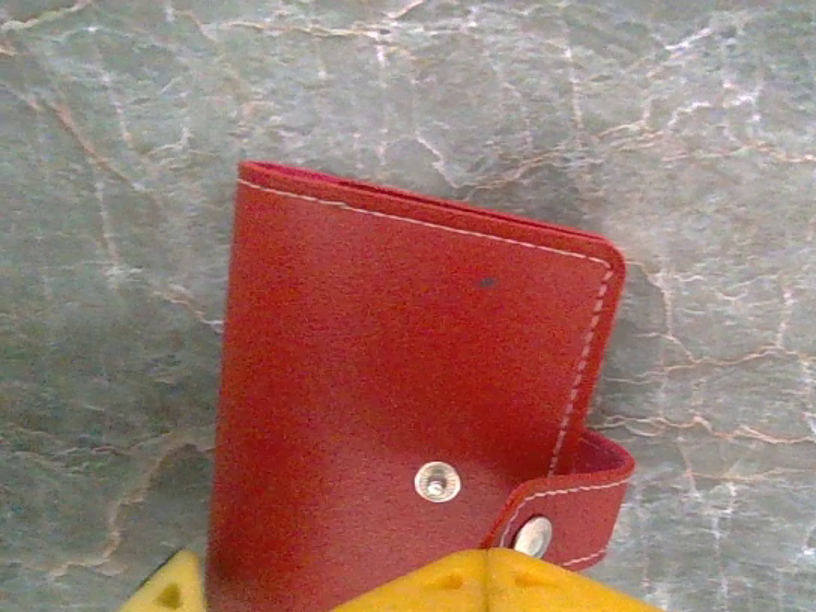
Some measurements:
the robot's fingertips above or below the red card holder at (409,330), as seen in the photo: Below.
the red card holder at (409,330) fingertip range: 4 cm.
